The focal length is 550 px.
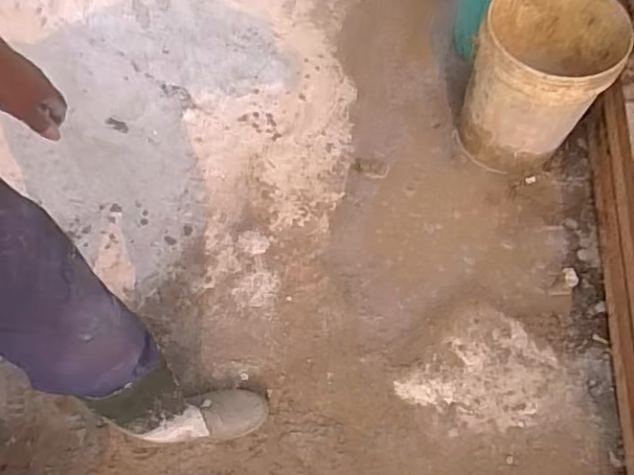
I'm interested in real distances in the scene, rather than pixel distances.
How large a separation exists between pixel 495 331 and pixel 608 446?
32.9 centimetres

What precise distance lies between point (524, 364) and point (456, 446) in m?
0.250

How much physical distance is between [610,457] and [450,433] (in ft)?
1.102

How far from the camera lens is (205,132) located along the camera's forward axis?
152.1cm

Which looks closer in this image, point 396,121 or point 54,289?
point 54,289

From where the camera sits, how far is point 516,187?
1525mm

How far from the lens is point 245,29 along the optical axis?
1689 mm

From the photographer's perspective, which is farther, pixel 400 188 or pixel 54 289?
pixel 400 188

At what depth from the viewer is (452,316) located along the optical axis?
128.6 centimetres

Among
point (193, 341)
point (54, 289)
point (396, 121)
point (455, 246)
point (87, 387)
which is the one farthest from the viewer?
point (396, 121)

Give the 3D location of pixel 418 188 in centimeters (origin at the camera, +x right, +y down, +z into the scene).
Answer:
(27.4, -13.0, 149.5)

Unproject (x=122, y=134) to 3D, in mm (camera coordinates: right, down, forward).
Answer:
(-496, -259, 1435)

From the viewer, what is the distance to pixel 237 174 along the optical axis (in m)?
1.455

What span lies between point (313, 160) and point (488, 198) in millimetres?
486

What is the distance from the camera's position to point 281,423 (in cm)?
115.5

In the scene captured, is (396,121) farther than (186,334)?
Yes

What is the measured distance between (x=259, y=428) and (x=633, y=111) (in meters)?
1.140

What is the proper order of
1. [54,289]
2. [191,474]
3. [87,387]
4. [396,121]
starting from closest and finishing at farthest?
1. [54,289]
2. [87,387]
3. [191,474]
4. [396,121]

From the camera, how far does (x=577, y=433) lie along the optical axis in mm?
1138

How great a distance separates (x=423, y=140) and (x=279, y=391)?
82.9 cm

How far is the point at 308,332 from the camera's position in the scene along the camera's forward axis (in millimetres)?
1262

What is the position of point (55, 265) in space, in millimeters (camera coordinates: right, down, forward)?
(-294, 33, 621)

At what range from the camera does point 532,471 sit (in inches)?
43.14
